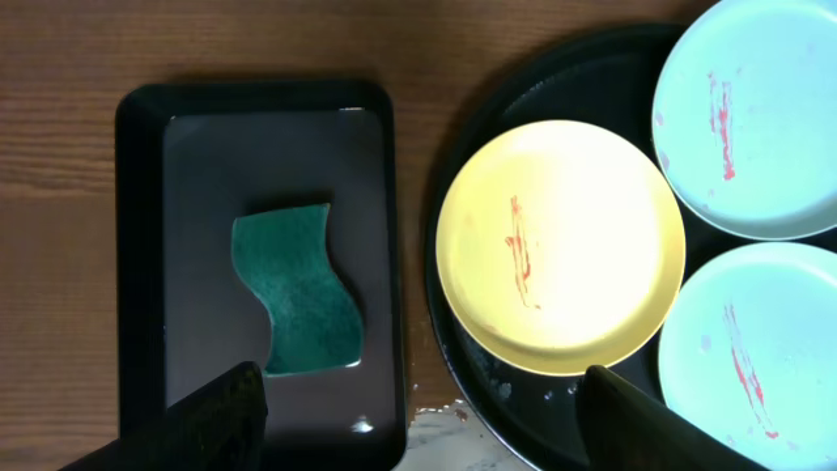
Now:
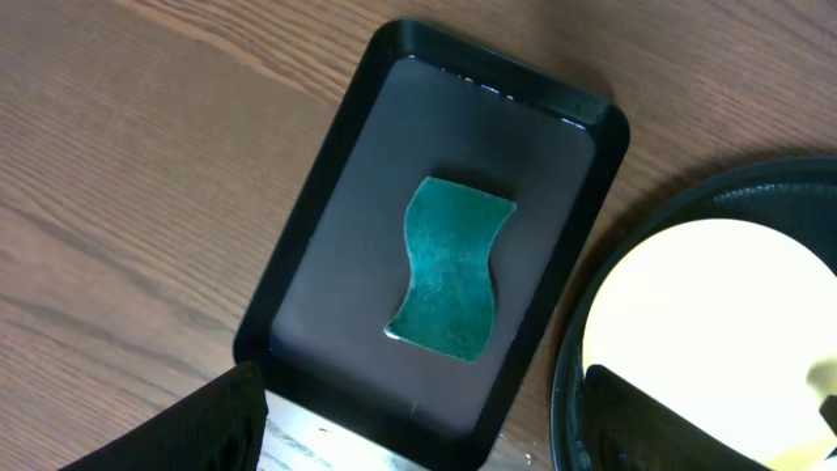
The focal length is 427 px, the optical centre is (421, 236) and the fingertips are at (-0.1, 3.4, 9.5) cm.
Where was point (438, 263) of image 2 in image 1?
[282, 291]
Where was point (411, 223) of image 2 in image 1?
[242, 268]
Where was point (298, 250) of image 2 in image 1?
[154, 342]
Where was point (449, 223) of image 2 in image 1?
[272, 251]
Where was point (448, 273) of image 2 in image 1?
[294, 295]
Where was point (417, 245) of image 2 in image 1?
[258, 284]
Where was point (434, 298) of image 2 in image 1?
[294, 323]
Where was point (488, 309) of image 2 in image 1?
[348, 307]
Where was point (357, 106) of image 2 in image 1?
[143, 185]
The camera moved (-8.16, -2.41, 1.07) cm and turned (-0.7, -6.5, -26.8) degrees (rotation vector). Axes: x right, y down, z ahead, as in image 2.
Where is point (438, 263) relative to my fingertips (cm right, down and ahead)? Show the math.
Same point in image 1: (282, 291)
Lens distortion: small
Without the rotation = (282, 291) rotated by (0.7, 6.5, 26.8) degrees = (324, 229)
Shift in x = 324 − 438 = -114 px
Pixels from centre = 324 − 421 = -97 px
Depth = (focal length × move right − pixels from centre × move ahead) ÷ shift = (427 × (-8.16) − (-97) × 1.07) ÷ (-114) = (-3484.32 − (-103.79)) ÷ (-114) = -3380.53 ÷ (-114) = 29.7 cm
Right of the camera = (x − centre x) × depth ÷ focal length = (438 − 421) × 29.7 ÷ 427 = 1.2 cm
Down from the camera = (y − centre y) × depth ÷ focal length = (263 − 236) × 29.7 ÷ 427 = 1.9 cm
From the fingertips = (right, down, depth) − fingertips = (1.2, 1.9, 29.7) − (-0.1, 3.4, 9.5) = (1.3, -1.5, 20.2) cm
Would the fingertips close on that exact spot? no
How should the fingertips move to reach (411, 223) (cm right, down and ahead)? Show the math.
Same point in image 1: (242, 268)
Lens distortion: small
Without the rotation = (242, 268) rotated by (0.7, 6.5, 26.8) degrees = (301, 192)
Shift in x = 301 − 411 = -110 px
Pixels from centre = 301 − 421 = -120 px
Depth = (focal length × move right − pixels from centre × move ahead) ÷ shift = (427 × (-8.16) − (-120) × 1.07) ÷ (-110) = (-3484.32 − (-128.4)) ÷ (-110) = -3355.92 ÷ (-110) = 30.5 cm
Right of the camera = (x − centre x) × depth ÷ focal length = (411 − 421) × 30.5 ÷ 427 = -0.7 cm
Down from the camera = (y − centre y) × depth ÷ focal length = (223 − 236) × 30.5 ÷ 427 = -0.9 cm
From the fingertips = (right, down, depth) − fingertips = (-0.7, -0.9, 30.5) − (-0.1, 3.4, 9.5) = (-0.6, -4.3, 21.0) cm
Would the fingertips close on that exact spot? no
